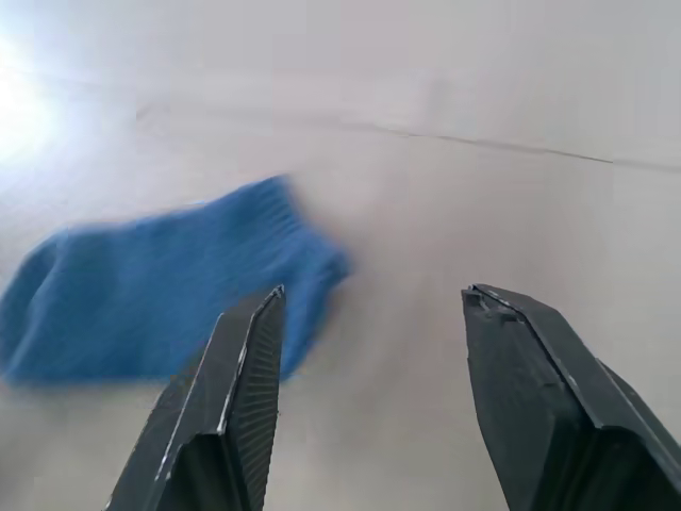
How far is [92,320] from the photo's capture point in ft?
0.568

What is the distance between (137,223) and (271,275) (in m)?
0.074

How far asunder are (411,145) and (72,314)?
164 mm

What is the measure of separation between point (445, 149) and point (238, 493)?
163 mm

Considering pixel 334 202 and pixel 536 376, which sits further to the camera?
pixel 334 202

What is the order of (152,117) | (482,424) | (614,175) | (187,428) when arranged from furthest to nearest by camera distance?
(152,117) → (614,175) → (482,424) → (187,428)

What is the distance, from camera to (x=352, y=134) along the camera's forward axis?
0.680 ft

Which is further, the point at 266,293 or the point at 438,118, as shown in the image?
the point at 438,118

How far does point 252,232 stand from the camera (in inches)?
6.95

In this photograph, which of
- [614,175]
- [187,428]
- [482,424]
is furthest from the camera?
[614,175]

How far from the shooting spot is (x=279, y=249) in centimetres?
16.8

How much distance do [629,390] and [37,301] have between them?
207 mm

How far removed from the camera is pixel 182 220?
0.186 metres

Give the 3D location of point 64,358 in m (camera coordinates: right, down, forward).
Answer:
(-0.110, 0.042, 0.169)

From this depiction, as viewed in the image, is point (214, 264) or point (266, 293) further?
point (214, 264)

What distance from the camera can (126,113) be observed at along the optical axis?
11.03 inches

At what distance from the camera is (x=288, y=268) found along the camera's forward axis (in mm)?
162

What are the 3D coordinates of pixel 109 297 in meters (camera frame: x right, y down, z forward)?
(-0.096, 0.018, 0.177)

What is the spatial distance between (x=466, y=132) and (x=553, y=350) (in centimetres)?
14.4

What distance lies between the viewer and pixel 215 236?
18.0cm

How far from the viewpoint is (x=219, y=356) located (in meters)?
0.067

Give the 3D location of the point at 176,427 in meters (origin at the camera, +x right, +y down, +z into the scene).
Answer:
(-0.022, 0.024, 0.058)
